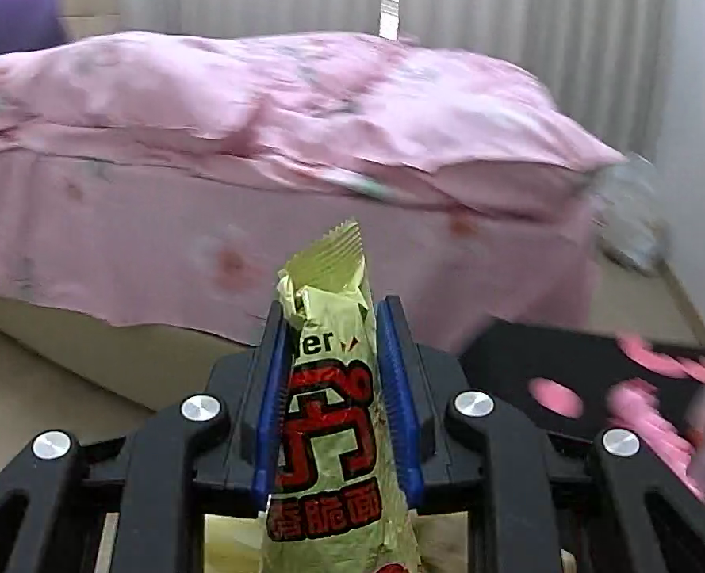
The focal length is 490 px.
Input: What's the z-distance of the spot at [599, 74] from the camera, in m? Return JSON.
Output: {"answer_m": 1.925}
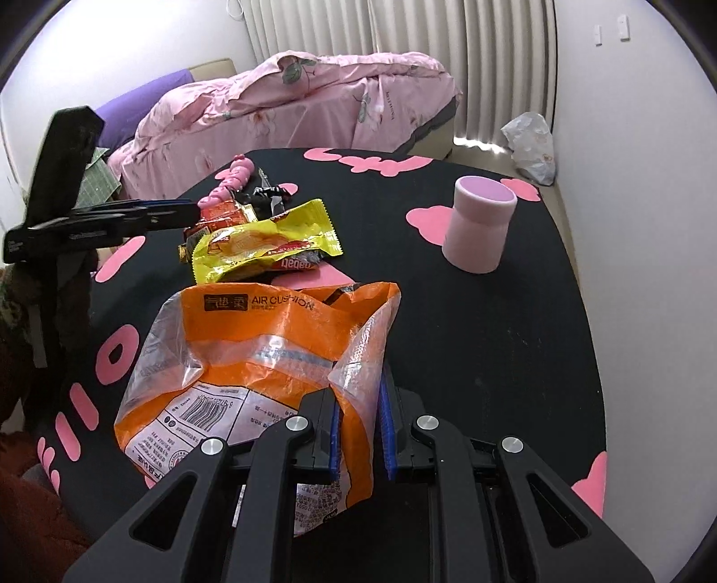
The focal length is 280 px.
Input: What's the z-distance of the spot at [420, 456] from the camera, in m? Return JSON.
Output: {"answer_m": 0.066}
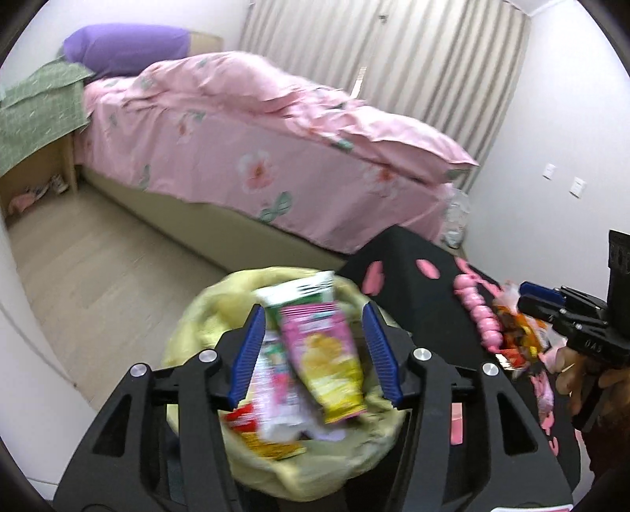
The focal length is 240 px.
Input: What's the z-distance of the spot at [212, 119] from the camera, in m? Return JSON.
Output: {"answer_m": 0.561}
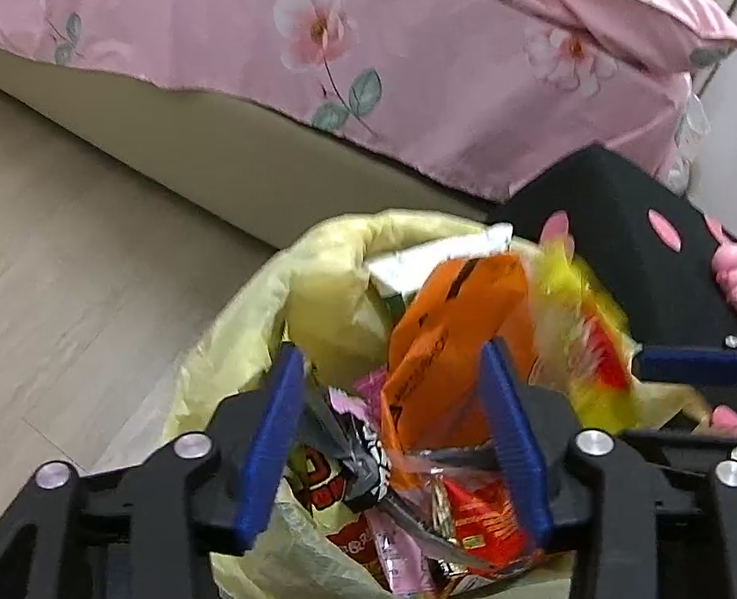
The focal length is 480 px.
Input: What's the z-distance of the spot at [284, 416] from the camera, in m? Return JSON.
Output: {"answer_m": 0.102}
